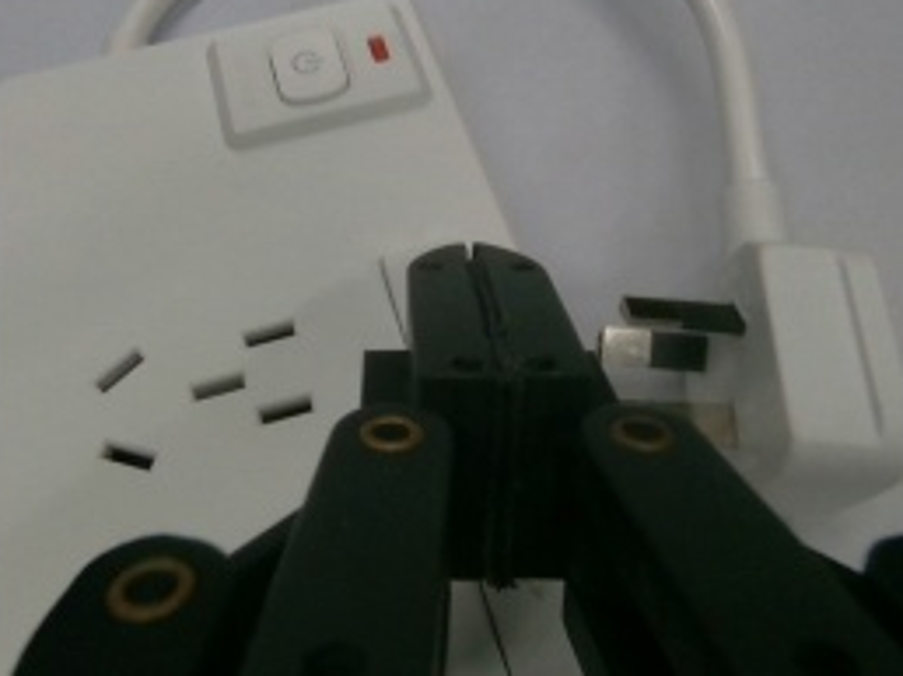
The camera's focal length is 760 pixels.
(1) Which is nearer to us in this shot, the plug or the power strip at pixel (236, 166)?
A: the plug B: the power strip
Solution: A: the plug
